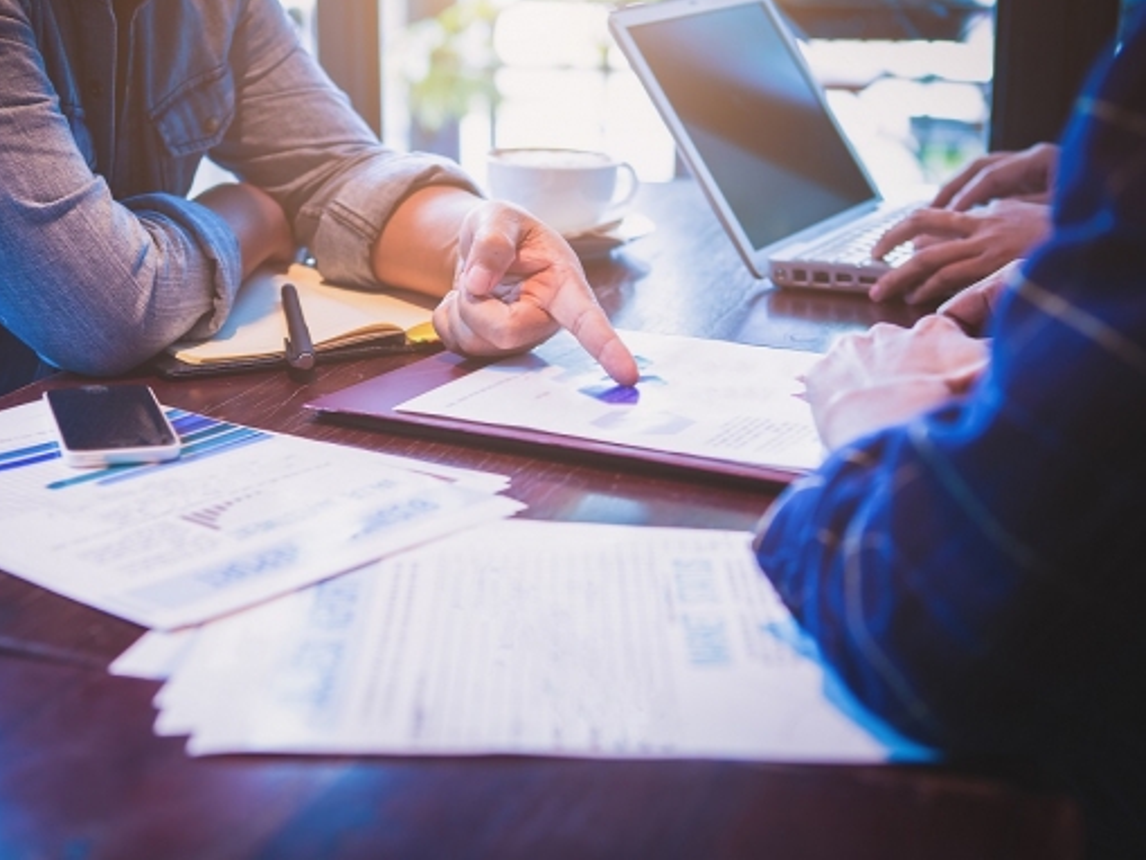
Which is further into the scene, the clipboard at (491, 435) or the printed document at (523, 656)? the clipboard
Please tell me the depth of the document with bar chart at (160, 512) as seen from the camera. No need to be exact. 83 centimetres
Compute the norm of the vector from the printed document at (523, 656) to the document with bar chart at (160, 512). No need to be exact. 19 centimetres
